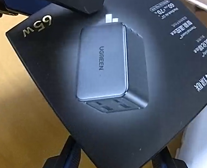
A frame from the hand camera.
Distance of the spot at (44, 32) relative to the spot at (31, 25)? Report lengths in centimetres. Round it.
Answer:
1 centimetre.
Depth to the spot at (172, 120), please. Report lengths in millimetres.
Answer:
89 millimetres.
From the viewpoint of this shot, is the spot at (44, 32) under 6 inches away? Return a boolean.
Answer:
True
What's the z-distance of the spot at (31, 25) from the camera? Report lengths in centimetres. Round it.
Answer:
10 centimetres.
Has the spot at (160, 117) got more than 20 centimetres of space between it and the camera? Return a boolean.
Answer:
False
